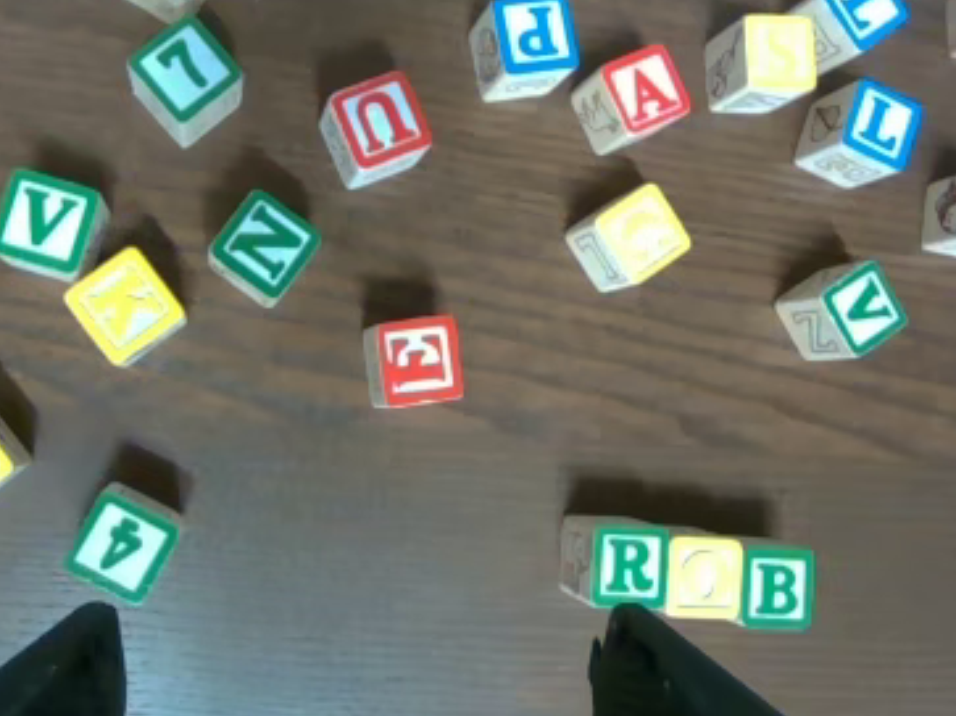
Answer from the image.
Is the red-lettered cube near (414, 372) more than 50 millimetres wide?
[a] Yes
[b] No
[b] No
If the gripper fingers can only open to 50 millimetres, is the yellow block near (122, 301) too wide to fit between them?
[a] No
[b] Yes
[a] No
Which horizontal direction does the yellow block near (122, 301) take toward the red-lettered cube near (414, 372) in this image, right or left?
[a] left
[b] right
[b] right
